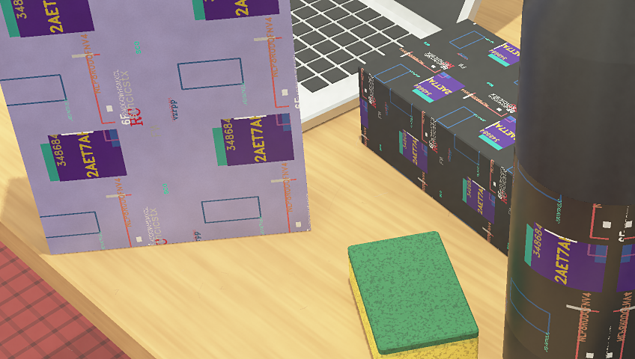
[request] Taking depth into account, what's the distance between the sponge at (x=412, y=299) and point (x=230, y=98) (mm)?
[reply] 164
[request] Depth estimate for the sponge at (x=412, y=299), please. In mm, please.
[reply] 643
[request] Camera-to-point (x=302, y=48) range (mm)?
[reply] 898
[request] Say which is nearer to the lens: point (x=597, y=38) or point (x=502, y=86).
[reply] point (x=597, y=38)
